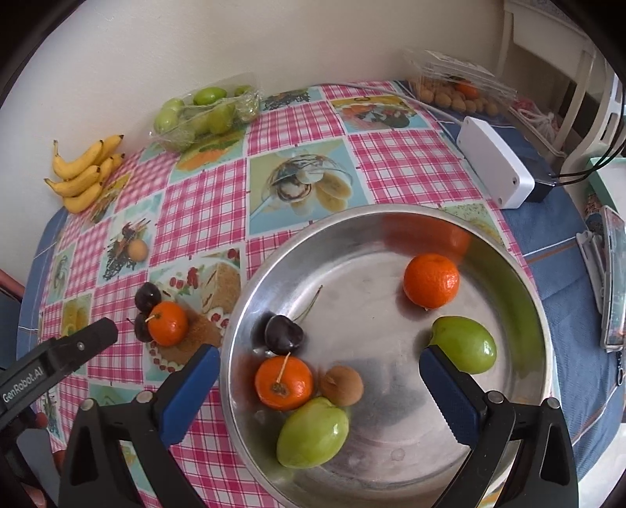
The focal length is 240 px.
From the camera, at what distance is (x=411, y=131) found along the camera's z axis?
0.25m

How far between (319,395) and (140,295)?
0.18 m

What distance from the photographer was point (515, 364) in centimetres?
13.0

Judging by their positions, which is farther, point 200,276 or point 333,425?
point 200,276

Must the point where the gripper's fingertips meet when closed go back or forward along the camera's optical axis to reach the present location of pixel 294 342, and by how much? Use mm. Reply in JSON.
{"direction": "forward", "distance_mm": 27}

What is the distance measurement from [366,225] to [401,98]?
0.29m

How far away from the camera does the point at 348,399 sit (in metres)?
0.13

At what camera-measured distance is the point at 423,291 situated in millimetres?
147

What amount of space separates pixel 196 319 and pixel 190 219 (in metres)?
0.12

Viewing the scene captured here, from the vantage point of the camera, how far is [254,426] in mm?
132

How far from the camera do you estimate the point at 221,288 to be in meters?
0.20

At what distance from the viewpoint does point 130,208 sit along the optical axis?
27.0 cm

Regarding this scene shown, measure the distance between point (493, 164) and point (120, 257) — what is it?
459mm

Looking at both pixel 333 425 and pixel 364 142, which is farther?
pixel 364 142

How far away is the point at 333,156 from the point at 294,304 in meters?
0.17

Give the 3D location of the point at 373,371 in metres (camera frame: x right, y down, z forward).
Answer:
(0.039, 0.068, 0.157)

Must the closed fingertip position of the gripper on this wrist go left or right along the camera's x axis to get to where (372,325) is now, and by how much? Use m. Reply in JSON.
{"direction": "right", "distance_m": 0.039}

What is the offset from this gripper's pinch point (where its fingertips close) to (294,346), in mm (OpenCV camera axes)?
(-17, 11, 26)

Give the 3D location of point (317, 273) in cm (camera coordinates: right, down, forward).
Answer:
(0.0, -0.1, 18.5)

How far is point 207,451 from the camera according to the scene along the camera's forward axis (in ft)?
0.46

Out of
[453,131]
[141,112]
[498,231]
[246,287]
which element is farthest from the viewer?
[141,112]

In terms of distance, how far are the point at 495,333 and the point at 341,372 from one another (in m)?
0.13

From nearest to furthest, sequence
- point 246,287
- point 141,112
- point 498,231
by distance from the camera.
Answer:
1. point 246,287
2. point 498,231
3. point 141,112

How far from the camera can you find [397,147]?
24.3 centimetres

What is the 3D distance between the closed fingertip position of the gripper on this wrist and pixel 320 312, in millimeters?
50

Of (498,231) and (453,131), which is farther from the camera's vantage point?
(453,131)

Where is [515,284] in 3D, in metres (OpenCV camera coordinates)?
(0.151, 0.007, 0.137)
